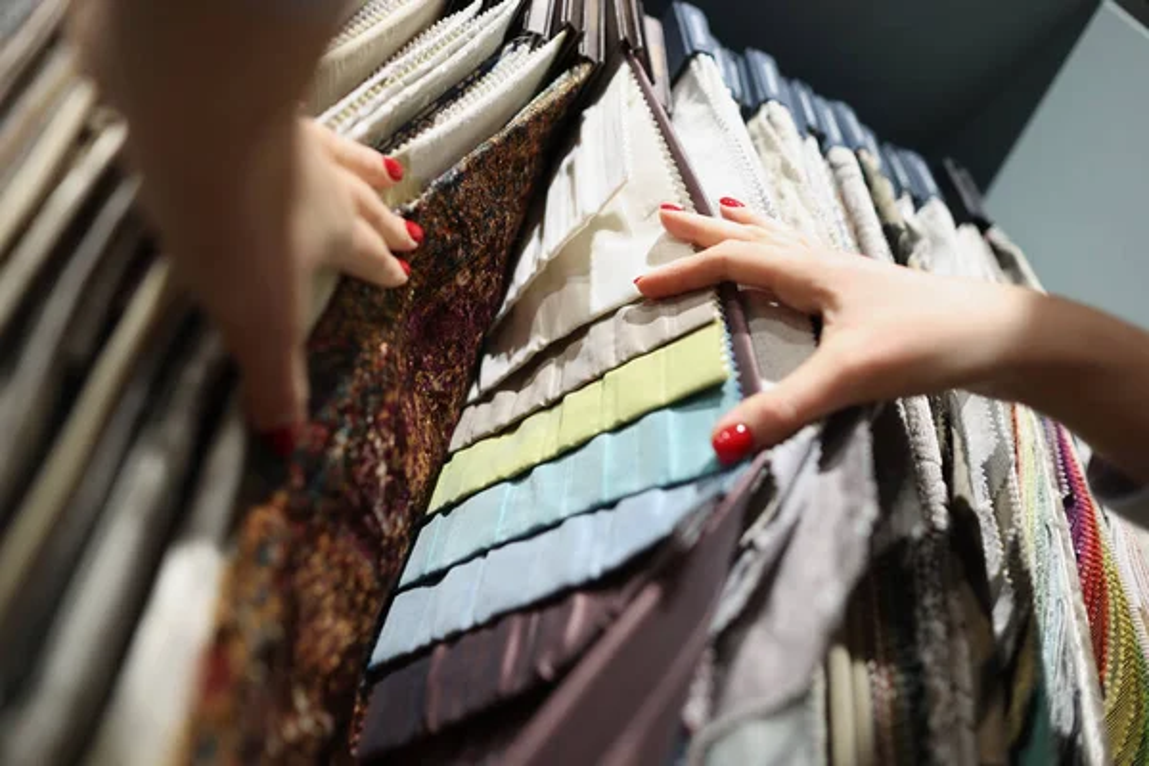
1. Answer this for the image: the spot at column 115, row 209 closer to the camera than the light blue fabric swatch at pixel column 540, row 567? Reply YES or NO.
YES
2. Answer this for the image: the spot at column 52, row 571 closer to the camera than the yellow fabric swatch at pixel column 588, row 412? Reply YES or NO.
YES
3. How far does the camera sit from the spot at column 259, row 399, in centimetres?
Maybe 32.6 centimetres.
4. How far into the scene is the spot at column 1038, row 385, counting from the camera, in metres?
0.404 metres, roughly.
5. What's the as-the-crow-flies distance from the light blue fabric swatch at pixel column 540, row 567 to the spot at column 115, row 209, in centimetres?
Roughly 24.5 centimetres in a straight line.
